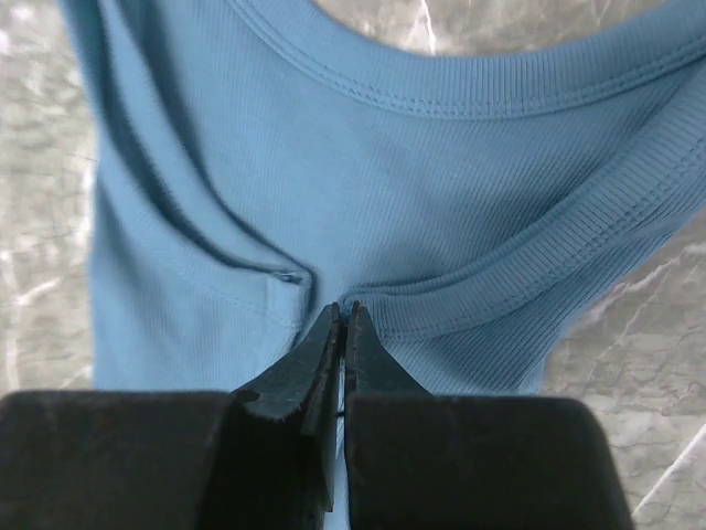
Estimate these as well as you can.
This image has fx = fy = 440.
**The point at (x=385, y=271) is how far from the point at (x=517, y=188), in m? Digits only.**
0.054

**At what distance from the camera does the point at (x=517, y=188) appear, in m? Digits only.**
0.143

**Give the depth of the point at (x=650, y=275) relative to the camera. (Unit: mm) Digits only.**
150

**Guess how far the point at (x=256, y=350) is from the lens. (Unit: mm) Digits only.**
176

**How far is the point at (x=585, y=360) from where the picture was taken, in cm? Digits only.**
16.4

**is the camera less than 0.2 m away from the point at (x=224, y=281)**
Yep.

